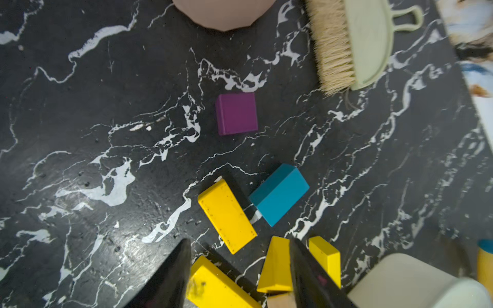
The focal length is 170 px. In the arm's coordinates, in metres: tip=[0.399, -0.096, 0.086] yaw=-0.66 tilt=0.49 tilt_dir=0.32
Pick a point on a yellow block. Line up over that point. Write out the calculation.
Yellow block: pixel (218, 202)
Where the gripper would land: (222, 206)
Error right in the image ~ -0.003 m
Error up in the image ~ 0.004 m
Image right, in the arm's axes = (cos(yaw), sin(yaw)) = (cos(-0.66), sin(-0.66)) = (0.790, -0.613)
Image up, in the arm's axes = (-sin(yaw), cos(yaw)) = (0.613, 0.790)
Move = error right * image right + error up * image up = -0.003 * (0.790, -0.613) + 0.004 * (0.613, 0.790) = (0.000, 0.005) m
New position = tip + move = (0.399, -0.096) + (0.000, 0.005) = (0.399, -0.091) m
Length of the move = sqrt(0.000**2 + 0.005**2) = 0.005 m
Lined up already (within 0.02 m)? 0.005 < 0.02, so yes
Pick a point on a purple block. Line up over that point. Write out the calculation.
Purple block: pixel (235, 106)
Where the gripper would land: (222, 206)
Error right in the image ~ 0.009 m
Error up in the image ~ 0.079 m
Image right, in the arm's axes = (cos(yaw), sin(yaw)) = (cos(-0.66), sin(-0.66)) = (0.790, -0.613)
Image up, in the arm's axes = (-sin(yaw), cos(yaw)) = (0.613, 0.790)
Move = error right * image right + error up * image up = 0.009 * (0.790, -0.613) + 0.079 * (0.613, 0.790) = (0.056, 0.057) m
New position = tip + move = (0.399, -0.096) + (0.056, 0.057) = (0.455, -0.039) m
Length of the move = sqrt(0.056**2 + 0.057**2) = 0.080 m
Lined up already (within 0.02 m)? 0.080 >= 0.02, so no
